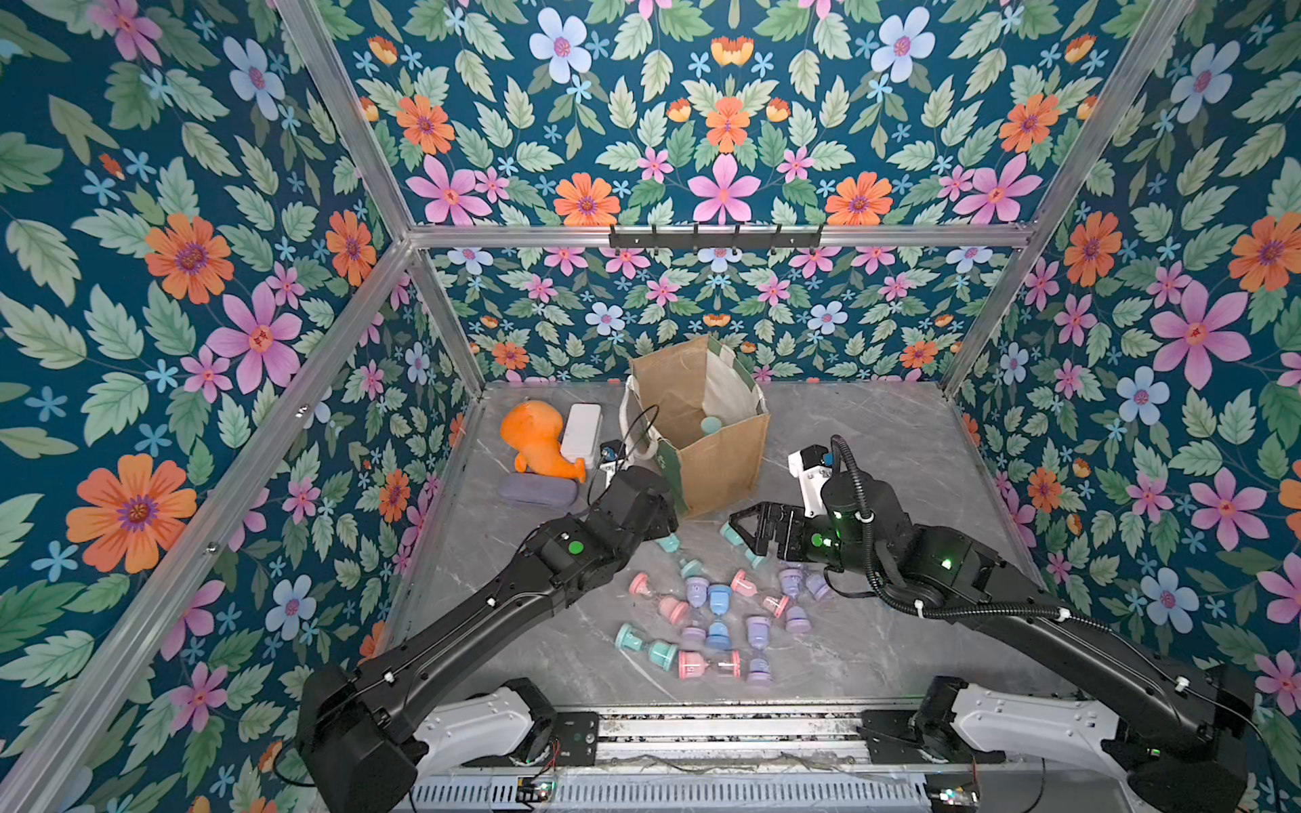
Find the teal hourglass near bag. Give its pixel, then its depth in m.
(690, 568), 0.894 m
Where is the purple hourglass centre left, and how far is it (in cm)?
(696, 587), 87.0 cm
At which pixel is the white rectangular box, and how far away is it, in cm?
(584, 423), 108.6 cm
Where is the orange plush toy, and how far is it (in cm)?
(532, 429), 105.2 cm
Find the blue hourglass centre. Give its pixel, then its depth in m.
(719, 595), 0.877 m
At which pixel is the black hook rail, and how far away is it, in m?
(778, 240), 0.934 m
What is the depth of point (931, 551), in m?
0.495
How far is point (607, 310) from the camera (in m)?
1.103
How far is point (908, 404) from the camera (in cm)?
119.6
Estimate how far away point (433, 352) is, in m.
1.094
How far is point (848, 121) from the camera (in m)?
0.809
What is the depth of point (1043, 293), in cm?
95.4
